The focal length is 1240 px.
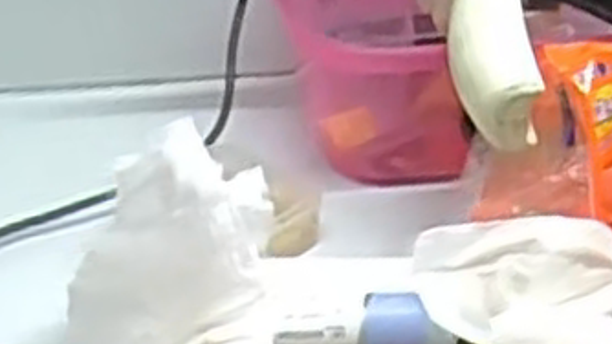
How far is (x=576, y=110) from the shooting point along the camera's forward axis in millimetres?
398

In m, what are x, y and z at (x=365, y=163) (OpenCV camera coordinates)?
(0.023, -0.003, 0.480)

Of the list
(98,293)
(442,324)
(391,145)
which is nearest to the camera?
(98,293)

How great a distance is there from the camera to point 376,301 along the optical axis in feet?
1.233

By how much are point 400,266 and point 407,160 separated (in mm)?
115

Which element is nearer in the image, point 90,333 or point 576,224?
point 90,333

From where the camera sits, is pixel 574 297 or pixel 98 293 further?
pixel 574 297

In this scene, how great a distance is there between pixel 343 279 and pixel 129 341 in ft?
0.247

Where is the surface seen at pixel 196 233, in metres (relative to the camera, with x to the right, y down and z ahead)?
(-0.027, 0.016, 0.322)

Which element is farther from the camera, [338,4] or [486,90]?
[338,4]

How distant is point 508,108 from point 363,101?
116 mm

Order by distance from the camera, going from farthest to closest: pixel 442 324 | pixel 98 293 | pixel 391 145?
pixel 391 145 → pixel 442 324 → pixel 98 293

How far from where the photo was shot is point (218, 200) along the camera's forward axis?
32.8cm

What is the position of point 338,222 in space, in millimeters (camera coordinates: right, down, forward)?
(12, 18, 455)

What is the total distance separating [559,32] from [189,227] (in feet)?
0.686

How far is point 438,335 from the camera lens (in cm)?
37.3

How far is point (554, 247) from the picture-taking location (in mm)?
381

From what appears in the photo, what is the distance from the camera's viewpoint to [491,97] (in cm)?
38.5

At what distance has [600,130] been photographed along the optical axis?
0.397 metres

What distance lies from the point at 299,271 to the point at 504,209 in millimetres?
71

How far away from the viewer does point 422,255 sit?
37.9cm

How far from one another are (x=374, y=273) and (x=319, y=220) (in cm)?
7.5

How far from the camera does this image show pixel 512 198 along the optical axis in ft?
1.308
